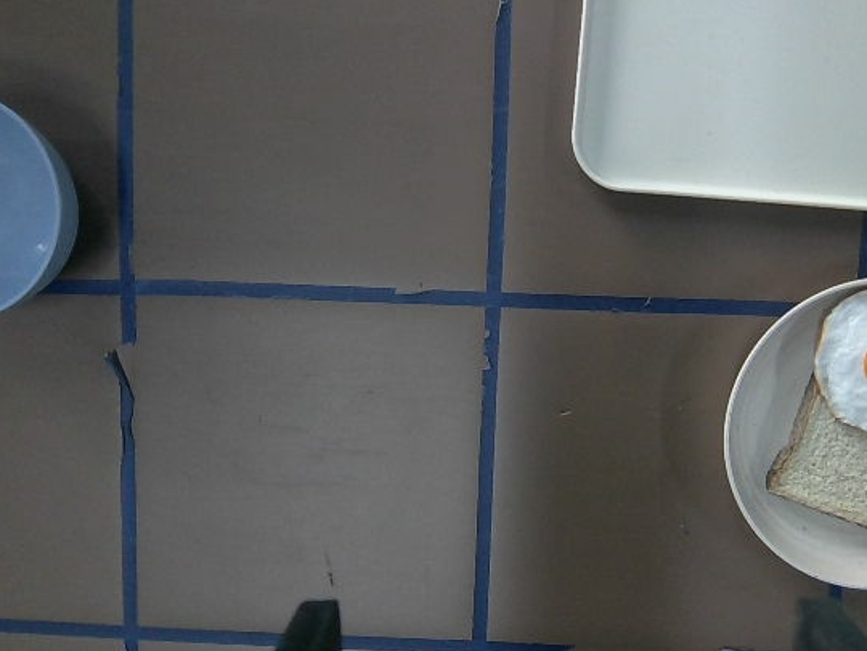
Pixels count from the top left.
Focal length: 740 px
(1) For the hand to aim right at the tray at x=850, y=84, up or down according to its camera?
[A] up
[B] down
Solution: A
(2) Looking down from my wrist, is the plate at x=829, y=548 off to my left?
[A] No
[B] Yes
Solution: A
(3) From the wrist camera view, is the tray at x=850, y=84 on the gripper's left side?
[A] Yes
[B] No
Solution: B
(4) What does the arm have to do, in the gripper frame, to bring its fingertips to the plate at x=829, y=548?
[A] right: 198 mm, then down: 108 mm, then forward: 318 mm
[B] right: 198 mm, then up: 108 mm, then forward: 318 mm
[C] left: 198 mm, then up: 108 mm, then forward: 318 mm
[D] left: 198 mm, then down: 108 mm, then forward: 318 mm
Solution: A
